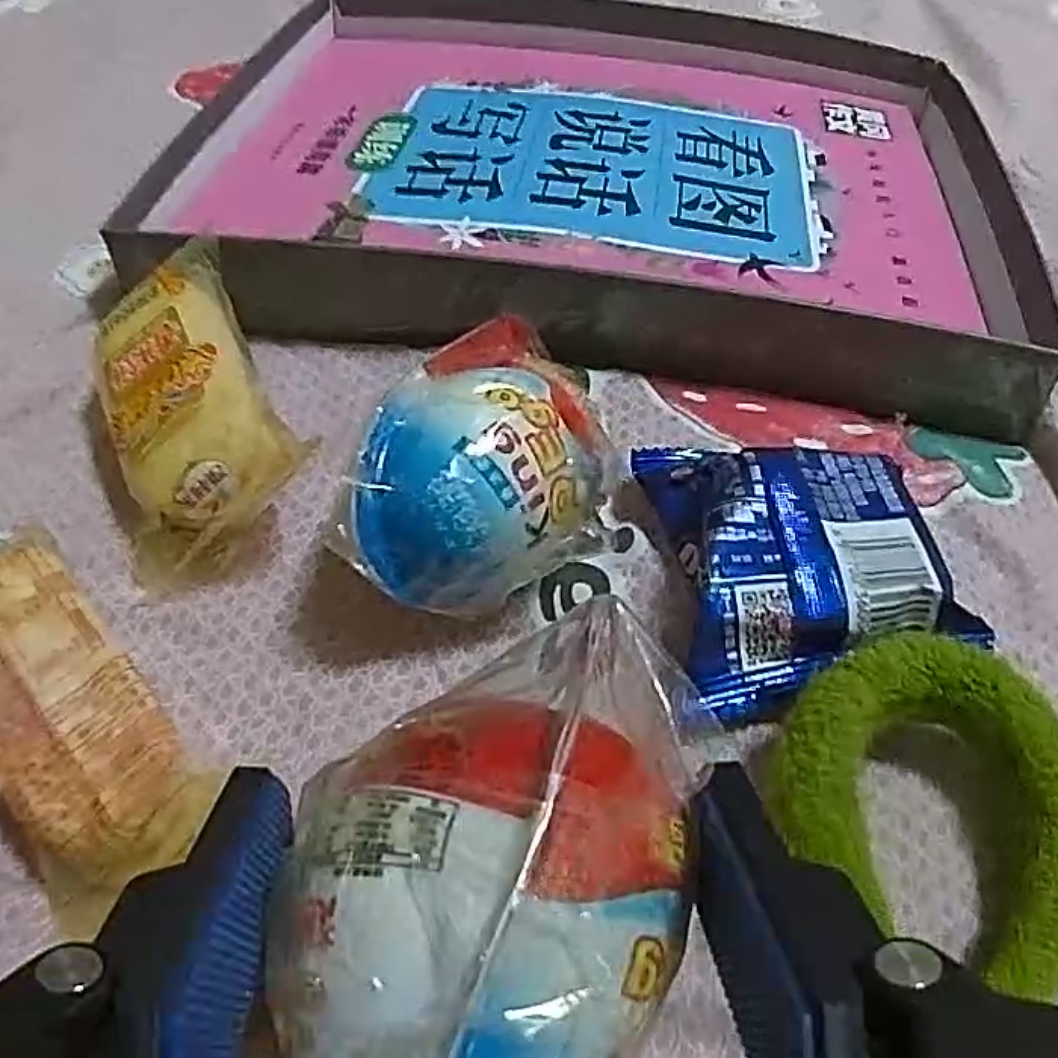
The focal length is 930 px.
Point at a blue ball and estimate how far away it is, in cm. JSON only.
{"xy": [472, 490], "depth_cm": 17.8}
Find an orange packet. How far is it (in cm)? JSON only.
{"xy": [49, 702], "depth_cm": 16.7}
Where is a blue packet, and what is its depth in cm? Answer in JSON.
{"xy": [804, 566], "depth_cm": 18.4}
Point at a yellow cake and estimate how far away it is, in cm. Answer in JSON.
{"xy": [185, 414], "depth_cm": 21.1}
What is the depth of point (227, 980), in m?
0.08
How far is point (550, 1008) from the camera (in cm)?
8.6
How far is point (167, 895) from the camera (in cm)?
8.5
